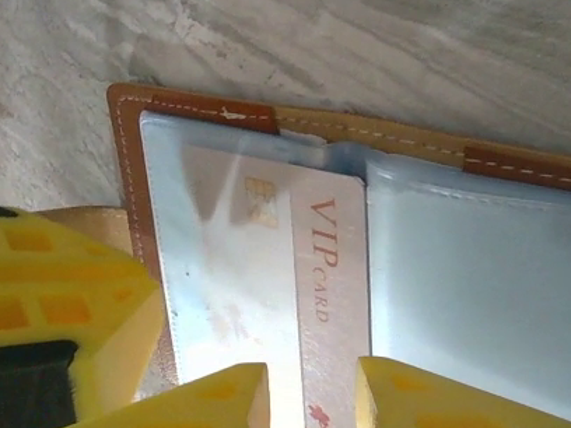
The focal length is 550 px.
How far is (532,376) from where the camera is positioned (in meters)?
0.104

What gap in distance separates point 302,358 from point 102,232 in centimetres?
7.9

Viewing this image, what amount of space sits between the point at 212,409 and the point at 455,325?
0.055 meters

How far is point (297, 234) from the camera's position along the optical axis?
0.407 ft

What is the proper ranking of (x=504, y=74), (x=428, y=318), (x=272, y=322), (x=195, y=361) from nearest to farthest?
(x=504, y=74), (x=428, y=318), (x=272, y=322), (x=195, y=361)

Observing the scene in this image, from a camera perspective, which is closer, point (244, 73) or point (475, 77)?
point (475, 77)

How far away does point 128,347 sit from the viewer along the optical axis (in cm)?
12.2

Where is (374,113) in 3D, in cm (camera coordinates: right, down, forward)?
(1.8, -2.0, 10.8)

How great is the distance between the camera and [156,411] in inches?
2.96

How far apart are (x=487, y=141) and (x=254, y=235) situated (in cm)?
6.0

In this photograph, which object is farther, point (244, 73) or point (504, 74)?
point (244, 73)

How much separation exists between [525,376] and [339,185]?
52 mm

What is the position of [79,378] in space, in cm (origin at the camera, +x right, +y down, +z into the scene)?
(-3.9, 3.1, 10.6)

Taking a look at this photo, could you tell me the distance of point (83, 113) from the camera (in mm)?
171

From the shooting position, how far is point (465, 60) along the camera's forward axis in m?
0.094

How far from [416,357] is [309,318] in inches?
1.06

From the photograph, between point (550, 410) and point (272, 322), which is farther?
point (272, 322)

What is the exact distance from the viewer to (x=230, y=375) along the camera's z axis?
0.086m

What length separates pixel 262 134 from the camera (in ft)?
0.402

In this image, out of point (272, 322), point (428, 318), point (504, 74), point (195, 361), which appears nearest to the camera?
point (504, 74)

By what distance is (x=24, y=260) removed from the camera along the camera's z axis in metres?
0.125

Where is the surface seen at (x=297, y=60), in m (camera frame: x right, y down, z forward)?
(0.003, -0.033, 0.115)

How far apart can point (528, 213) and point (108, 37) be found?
11.8 cm
